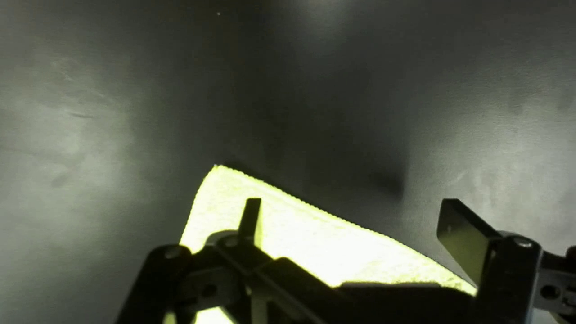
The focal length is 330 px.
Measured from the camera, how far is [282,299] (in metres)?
0.083

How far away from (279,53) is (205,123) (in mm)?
56

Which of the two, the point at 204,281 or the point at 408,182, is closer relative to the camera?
the point at 204,281

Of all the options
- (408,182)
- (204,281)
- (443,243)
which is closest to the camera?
(204,281)

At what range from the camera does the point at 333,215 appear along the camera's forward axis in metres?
0.193

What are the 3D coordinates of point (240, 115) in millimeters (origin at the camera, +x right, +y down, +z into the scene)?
(-27, -27, 184)

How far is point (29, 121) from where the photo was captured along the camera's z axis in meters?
0.190

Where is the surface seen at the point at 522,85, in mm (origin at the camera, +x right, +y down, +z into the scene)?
(122, -41, 173)

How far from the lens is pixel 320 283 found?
0.088 m

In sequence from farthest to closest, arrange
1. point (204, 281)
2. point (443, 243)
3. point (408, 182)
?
point (408, 182)
point (443, 243)
point (204, 281)

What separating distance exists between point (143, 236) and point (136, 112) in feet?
0.245

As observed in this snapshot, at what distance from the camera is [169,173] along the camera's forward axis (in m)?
0.192

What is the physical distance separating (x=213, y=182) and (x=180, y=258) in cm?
8.7

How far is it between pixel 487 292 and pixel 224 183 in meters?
0.138

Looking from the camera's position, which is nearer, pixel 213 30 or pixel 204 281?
pixel 204 281

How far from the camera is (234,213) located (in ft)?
0.625

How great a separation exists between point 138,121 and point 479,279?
7.22 inches

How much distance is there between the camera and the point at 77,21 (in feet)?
0.583

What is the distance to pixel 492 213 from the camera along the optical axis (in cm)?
18.7

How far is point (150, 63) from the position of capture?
180 millimetres

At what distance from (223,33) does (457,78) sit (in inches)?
4.95

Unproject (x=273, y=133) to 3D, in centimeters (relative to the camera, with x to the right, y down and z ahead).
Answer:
(-0.9, -1.7, 18.5)
